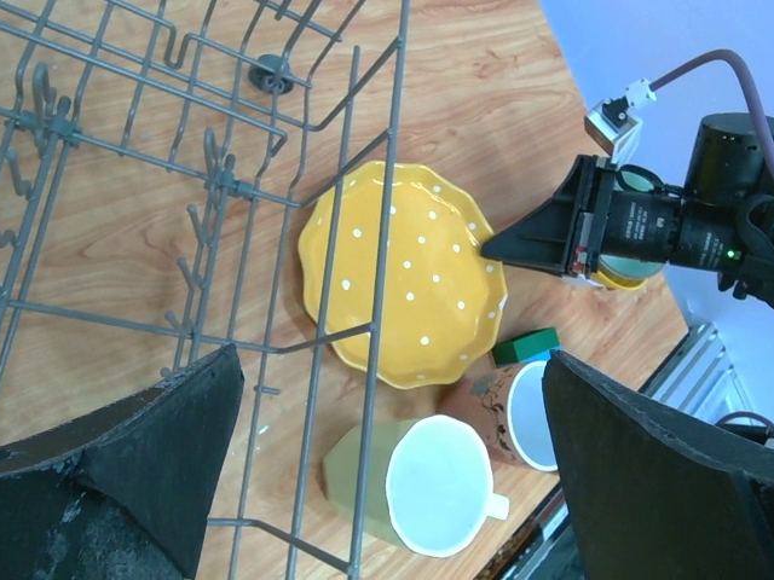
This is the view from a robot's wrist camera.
What is the fingertip distance to the yellow scalloped plate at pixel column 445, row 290? Round it.
0.34 m
